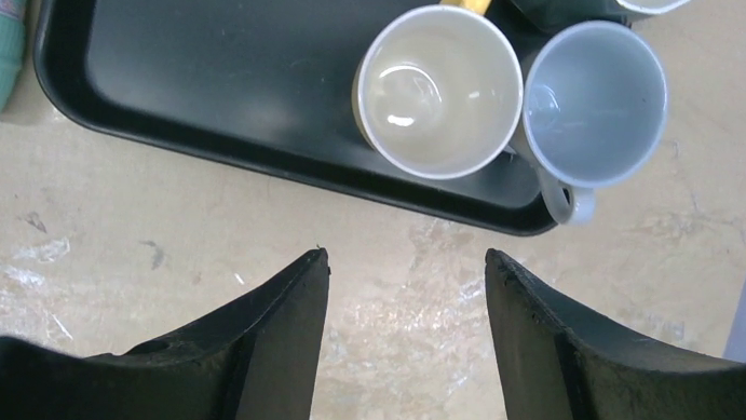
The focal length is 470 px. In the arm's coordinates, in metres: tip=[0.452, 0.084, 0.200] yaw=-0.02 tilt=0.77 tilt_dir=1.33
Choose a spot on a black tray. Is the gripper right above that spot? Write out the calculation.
Black tray: pixel (205, 34)
Spot straight below the gripper: (352, 223)
Offset right in the picture ~ -0.090 m
Offset up in the picture ~ 0.120 m
Picture right, in the arm's axes = (cos(yaw), sin(yaw)) = (cos(-0.02), sin(-0.02)) = (1.000, -0.020)
Picture up, in the arm's axes = (-sin(yaw), cos(yaw)) = (0.020, 1.000)
Move = offset right * picture right + offset up * picture up = -0.090 * (1.000, -0.020) + 0.120 * (0.020, 1.000) = (-0.088, 0.122) m
Goal = tip + move = (0.452, 0.084) + (-0.088, 0.122) = (0.364, 0.206) m
Distance to move = sqrt((-0.088)**2 + 0.122**2) = 0.150 m
Lined up (within 0.02 m)? 0.150 >= 0.02, so no
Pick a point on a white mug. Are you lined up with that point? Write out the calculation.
White mug: pixel (591, 129)
Spot straight below the gripper: (352, 223)
Offset right in the picture ~ 0.141 m
Offset up in the picture ~ 0.062 m
Picture right, in the arm's axes = (cos(yaw), sin(yaw)) = (cos(-0.02), sin(-0.02)) = (1.000, -0.020)
Picture up, in the arm's axes = (-sin(yaw), cos(yaw)) = (0.020, 1.000)
Move = offset right * picture right + offset up * picture up = 0.141 * (1.000, -0.020) + 0.062 * (0.020, 1.000) = (0.142, 0.059) m
Goal = tip + move = (0.452, 0.084) + (0.142, 0.059) = (0.594, 0.143) m
Distance to move = sqrt(0.142**2 + 0.059**2) = 0.154 m
Lined up (within 0.02 m)? 0.154 >= 0.02, so no
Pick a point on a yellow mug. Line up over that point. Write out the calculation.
Yellow mug: pixel (437, 80)
Spot straight below the gripper: (352, 223)
Offset right in the picture ~ 0.055 m
Offset up in the picture ~ 0.095 m
Picture right, in the arm's axes = (cos(yaw), sin(yaw)) = (cos(-0.02), sin(-0.02)) = (1.000, -0.020)
Picture up, in the arm's axes = (-sin(yaw), cos(yaw)) = (0.020, 1.000)
Move = offset right * picture right + offset up * picture up = 0.055 * (1.000, -0.020) + 0.095 * (0.020, 1.000) = (0.057, 0.094) m
Goal = tip + move = (0.452, 0.084) + (0.057, 0.094) = (0.509, 0.178) m
Distance to move = sqrt(0.057**2 + 0.094**2) = 0.110 m
Lined up before the move (within 0.02 m)? 0.110 >= 0.02, so no
